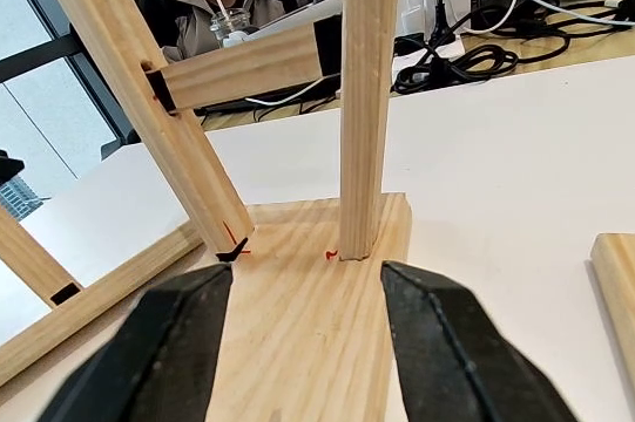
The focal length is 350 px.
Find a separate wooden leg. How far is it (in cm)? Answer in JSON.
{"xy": [370, 8], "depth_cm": 14.3}
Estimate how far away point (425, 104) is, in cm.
39.6
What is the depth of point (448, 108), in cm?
37.0
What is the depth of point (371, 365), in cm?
15.5
